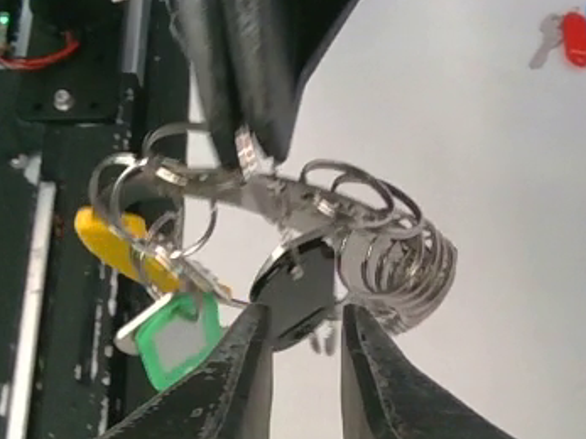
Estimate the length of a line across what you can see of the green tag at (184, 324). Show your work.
Physical span ≈ 2.3 cm
Edges: (147, 370), (210, 295)
Span in pixels = √((210 − 147)² + (370 − 295)²) = 98 px
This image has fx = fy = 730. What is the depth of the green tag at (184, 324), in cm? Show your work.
Depth = focal length × physical span ÷ span in pixels = 730 × 2.3 ÷ 98 = 17.1 cm
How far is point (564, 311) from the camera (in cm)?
46.4
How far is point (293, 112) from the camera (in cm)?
14.3
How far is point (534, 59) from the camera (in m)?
0.535
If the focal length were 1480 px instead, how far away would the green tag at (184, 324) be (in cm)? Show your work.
Depth = focal length × physical span ÷ span in pixels = 1480 × 2.3 ÷ 98 = 34.7 cm
